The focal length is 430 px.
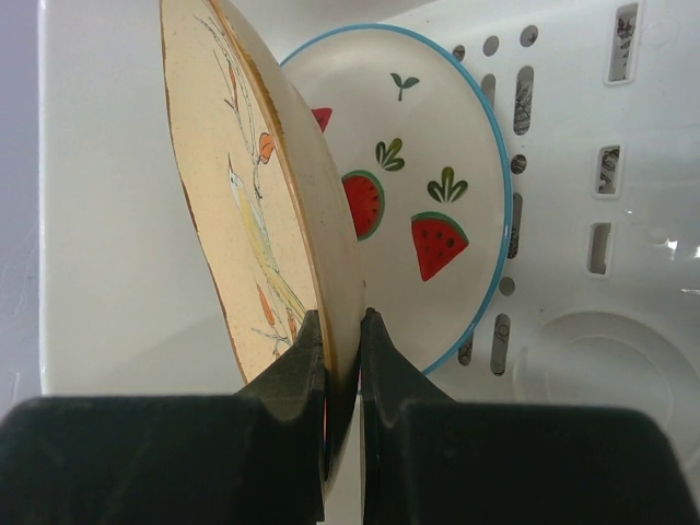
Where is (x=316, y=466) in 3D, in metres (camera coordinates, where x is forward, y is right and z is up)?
(0.069, -0.005, -0.032)

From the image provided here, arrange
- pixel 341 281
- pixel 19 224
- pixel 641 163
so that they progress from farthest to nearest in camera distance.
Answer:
pixel 19 224
pixel 641 163
pixel 341 281

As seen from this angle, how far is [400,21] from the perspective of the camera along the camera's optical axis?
235mm

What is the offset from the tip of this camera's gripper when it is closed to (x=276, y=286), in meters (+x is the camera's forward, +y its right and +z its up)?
(0.044, -0.032, 0.011)

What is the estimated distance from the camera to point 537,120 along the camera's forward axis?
0.628 feet

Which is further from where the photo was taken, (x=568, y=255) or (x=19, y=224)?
(x=19, y=224)

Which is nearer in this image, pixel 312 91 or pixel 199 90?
pixel 199 90

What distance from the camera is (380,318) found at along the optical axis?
0.447 ft

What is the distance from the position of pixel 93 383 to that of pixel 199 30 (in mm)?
217

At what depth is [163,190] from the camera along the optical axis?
279 mm

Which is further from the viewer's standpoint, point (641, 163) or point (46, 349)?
point (46, 349)

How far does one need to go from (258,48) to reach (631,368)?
0.586 ft

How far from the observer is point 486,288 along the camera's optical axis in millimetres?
205

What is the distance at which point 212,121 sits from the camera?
19.7 cm

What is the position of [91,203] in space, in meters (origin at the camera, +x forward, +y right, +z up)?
(0.257, -0.156, 0.038)

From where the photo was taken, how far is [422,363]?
0.228 metres

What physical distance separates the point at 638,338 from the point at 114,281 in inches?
11.15

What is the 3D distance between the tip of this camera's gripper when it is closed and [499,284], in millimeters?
95

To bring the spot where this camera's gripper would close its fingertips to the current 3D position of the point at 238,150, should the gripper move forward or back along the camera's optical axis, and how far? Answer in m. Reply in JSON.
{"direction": "forward", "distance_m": 0.035}

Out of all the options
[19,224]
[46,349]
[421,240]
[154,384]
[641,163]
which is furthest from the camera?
[19,224]

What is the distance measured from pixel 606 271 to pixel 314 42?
0.199m

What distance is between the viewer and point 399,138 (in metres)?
0.232

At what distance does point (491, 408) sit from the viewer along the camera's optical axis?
3.4cm

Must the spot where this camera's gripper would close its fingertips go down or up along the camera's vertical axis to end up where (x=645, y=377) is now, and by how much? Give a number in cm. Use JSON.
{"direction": "down", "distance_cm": 2.5}

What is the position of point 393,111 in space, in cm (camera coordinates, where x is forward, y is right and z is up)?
(23.4, 2.3, 8.5)

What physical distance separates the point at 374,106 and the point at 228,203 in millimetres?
98
